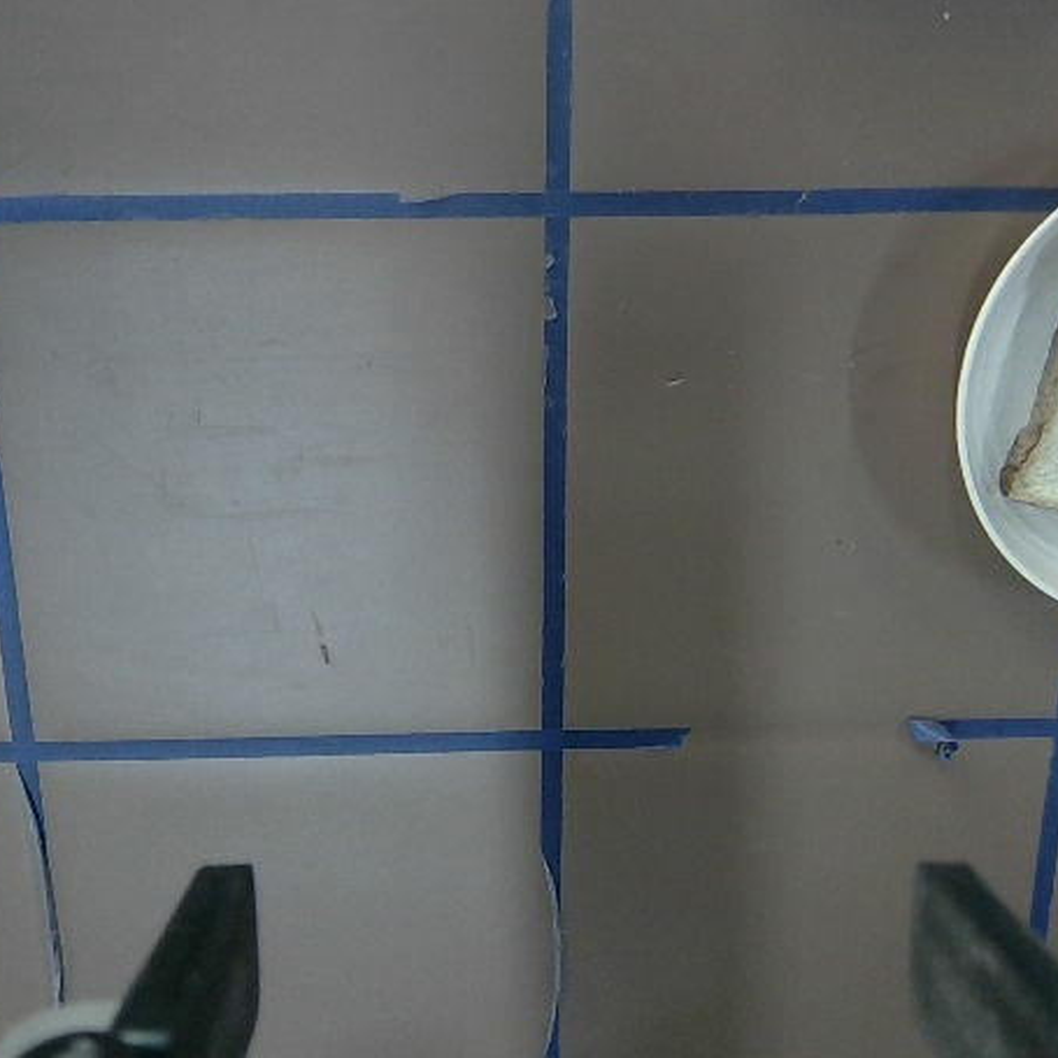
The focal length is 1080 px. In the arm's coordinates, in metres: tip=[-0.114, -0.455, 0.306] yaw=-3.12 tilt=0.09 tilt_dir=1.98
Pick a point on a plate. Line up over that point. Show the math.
Plate: pixel (1047, 526)
Going straight down, the gripper lands at: (499, 493)
Error right in the picture ≈ 0.238 m
Error up in the picture ≈ -0.020 m
Picture right, in the arm's axes = (cos(yaw), sin(yaw)) = (cos(-3.12), sin(-3.12)) = (-1.000, -0.022)
Picture up, in the arm's axes = (-sin(yaw), cos(yaw)) = (0.022, -1.000)
Move = error right × picture right + error up × picture up = 0.238 × (-1.000, -0.022) + (-0.020) × (0.022, -1.000) = (-0.238, 0.015) m
New position = tip + move = (-0.114, -0.455) + (-0.238, 0.015) = (-0.352, -0.440) m
Length of the move = √((-0.238)² + 0.015²) = 0.238 m
Lined up before moving (within 0.02 m)? 0.238 ≥ 0.02, so no
